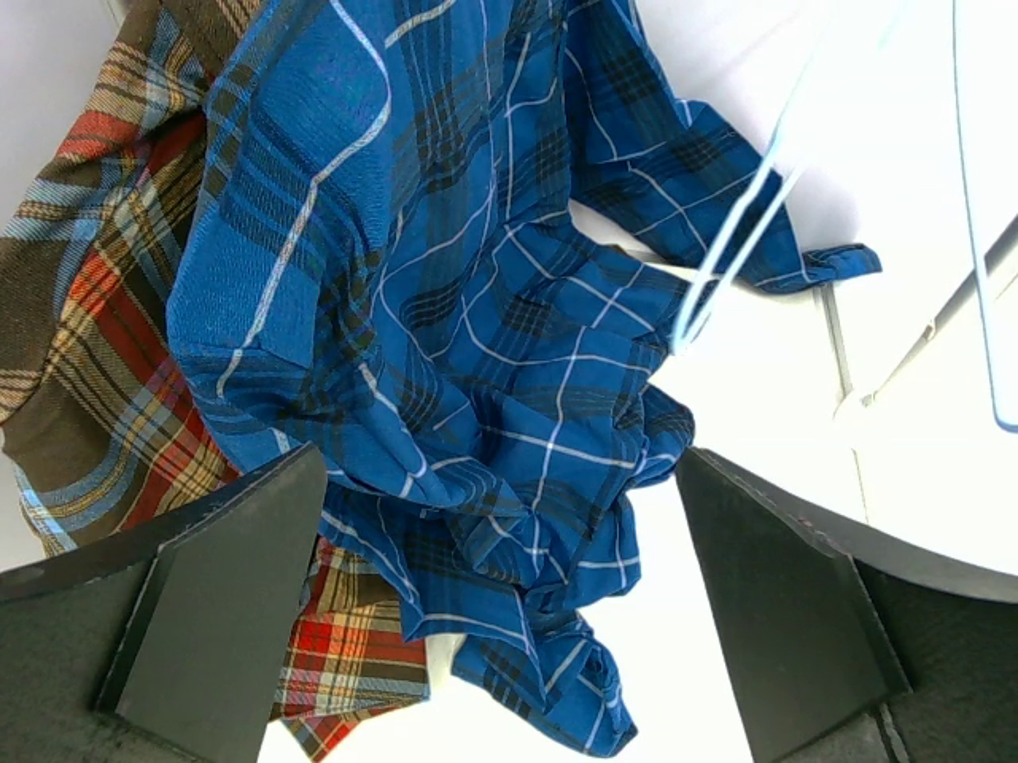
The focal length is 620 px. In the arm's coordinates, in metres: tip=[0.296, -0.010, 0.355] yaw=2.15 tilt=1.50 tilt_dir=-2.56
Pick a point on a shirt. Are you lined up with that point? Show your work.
Shirt: pixel (393, 301)
Where the gripper would land if lowered vertically: (499, 711)
Offset right in the picture ≈ -0.069 m
Offset up in the picture ≈ 0.193 m
Picture right, in the arm's axes = (cos(yaw), sin(yaw)) = (cos(2.15), sin(2.15)) = (-0.547, 0.837)
Picture up, in the arm's axes = (-sin(yaw), cos(yaw)) = (-0.837, -0.547)
Move = offset right × picture right + offset up × picture up = -0.069 × (-0.547, 0.837) + 0.193 × (-0.837, -0.547) = (-0.124, -0.163) m
Goal = tip + move = (0.296, -0.010) + (-0.124, -0.163) = (0.172, -0.173) m
Distance to move = √((-0.124)² + (-0.163)²) = 0.205 m
Lined up (within 0.02 m)? 0.205 ≥ 0.02, so no
